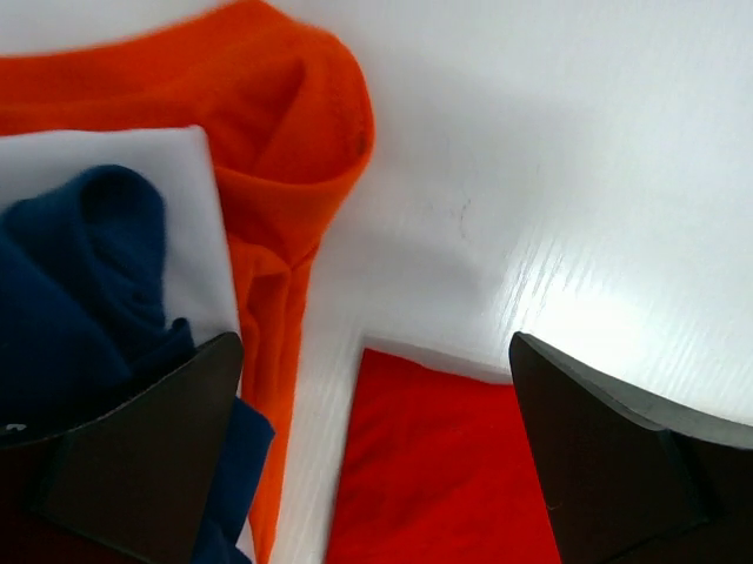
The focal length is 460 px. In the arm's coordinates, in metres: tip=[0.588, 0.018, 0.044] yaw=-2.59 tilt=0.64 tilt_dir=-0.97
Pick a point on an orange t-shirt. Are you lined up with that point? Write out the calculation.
Orange t-shirt: pixel (282, 129)
Going straight down, the gripper lands at: (371, 314)
Offset right in the image: about -0.026 m
Offset up in the image: about 0.068 m
Image right, in the arm's axes = (cos(yaw), sin(yaw)) = (cos(-2.59), sin(-2.59)) = (-0.852, -0.524)
Image up, in the arm's axes = (-sin(yaw), cos(yaw)) = (0.524, -0.852)
Move = offset right * image right + offset up * image up = -0.026 * (-0.852, -0.524) + 0.068 * (0.524, -0.852) = (0.058, -0.044) m
Target = tip + move = (0.588, 0.018) + (0.058, -0.044) = (0.646, -0.026) m
Length of the move = sqrt(0.058^2 + (-0.044)^2) = 0.073 m
Lined up (within 0.02 m)? 0.073 >= 0.02, so no
